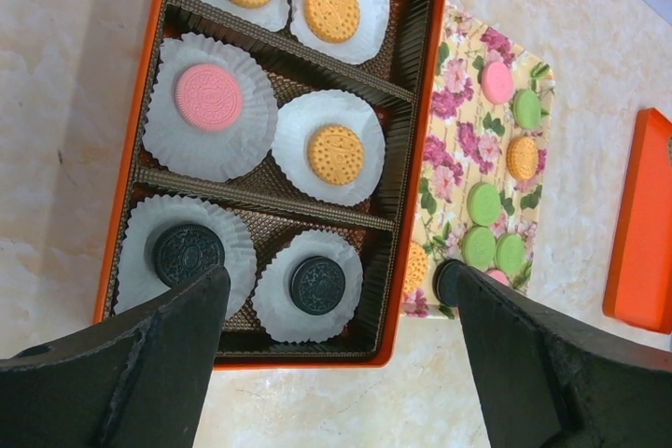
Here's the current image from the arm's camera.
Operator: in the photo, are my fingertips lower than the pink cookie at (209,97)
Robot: Yep.
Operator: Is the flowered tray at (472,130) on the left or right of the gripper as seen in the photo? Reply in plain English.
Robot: Easy: right.
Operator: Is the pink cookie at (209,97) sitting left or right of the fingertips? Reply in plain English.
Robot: That's left.
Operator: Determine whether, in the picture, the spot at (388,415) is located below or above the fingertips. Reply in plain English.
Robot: In the picture, the spot at (388,415) is below the fingertips.
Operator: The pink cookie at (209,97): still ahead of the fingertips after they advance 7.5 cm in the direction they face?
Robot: yep
